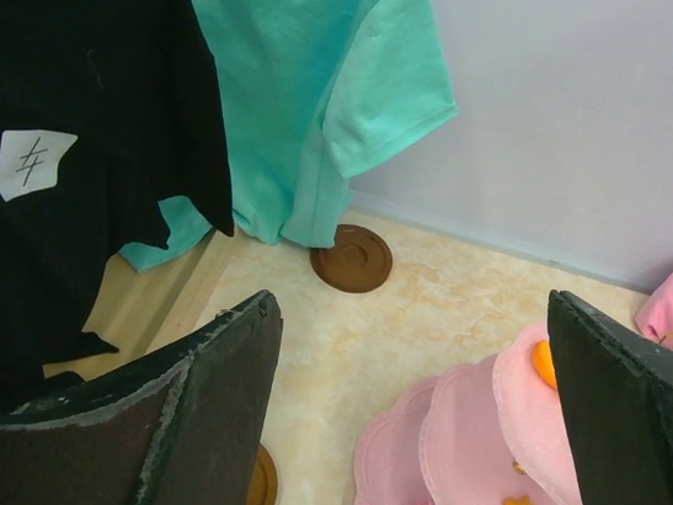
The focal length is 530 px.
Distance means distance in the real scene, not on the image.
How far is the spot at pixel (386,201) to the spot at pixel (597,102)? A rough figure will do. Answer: ~324 millimeters.
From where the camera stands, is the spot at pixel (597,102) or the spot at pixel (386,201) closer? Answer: The spot at pixel (597,102).
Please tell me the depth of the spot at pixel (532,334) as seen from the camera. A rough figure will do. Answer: ~404 millimeters.
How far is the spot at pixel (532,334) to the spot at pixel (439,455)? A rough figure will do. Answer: ~126 millimeters.
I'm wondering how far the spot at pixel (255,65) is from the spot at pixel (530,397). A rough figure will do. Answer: ~393 millimeters.
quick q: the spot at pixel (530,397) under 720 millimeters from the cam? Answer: Yes.
